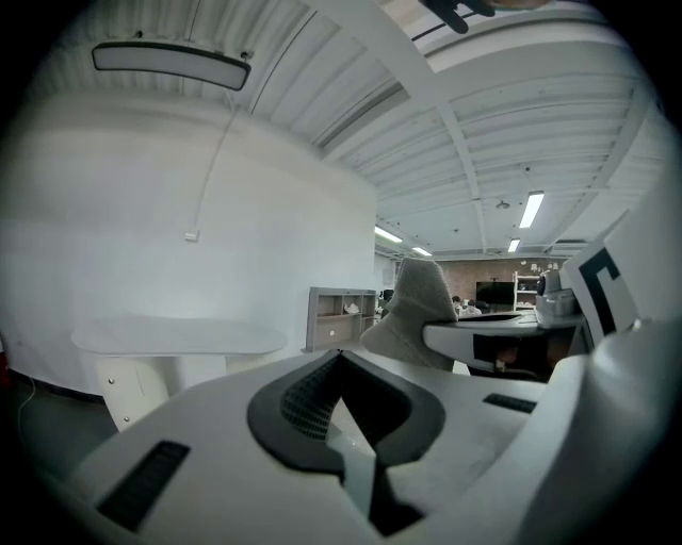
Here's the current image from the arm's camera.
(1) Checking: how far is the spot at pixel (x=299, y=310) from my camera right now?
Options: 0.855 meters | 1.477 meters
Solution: 1.477 meters
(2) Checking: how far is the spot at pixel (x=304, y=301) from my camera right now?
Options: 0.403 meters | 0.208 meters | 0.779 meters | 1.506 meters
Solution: 1.506 meters
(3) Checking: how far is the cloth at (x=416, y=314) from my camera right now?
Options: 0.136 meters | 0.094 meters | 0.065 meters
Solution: 0.136 meters
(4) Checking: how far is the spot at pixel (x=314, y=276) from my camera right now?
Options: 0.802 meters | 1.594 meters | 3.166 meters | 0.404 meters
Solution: 1.594 meters
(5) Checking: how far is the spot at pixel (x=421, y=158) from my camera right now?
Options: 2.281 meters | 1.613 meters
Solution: 1.613 meters
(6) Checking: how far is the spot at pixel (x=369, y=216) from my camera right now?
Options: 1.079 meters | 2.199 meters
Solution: 2.199 meters
